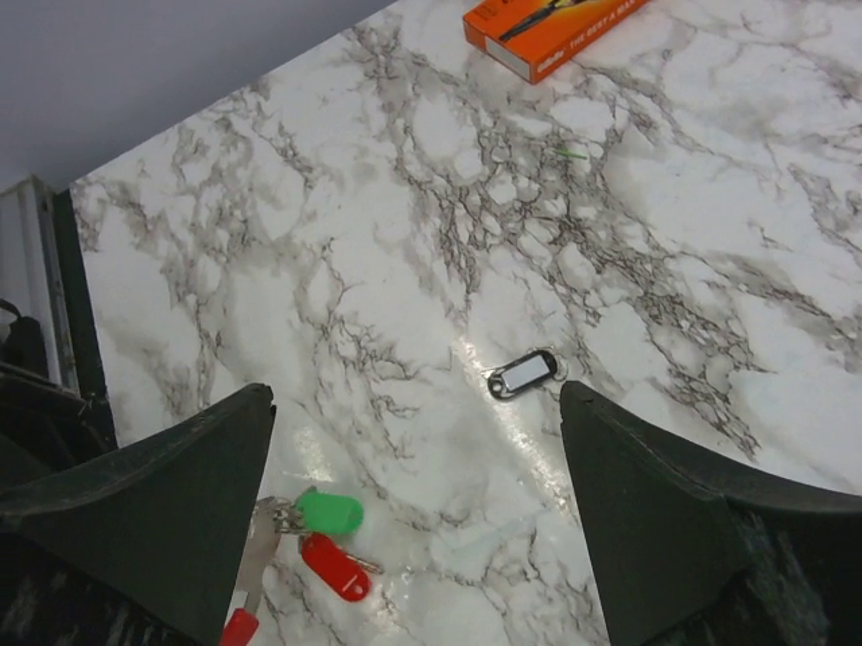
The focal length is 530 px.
Determine whether the red tag near (330, 564) is within 4.2 inches of the end-effector fingertips.
[A] Yes
[B] No
B
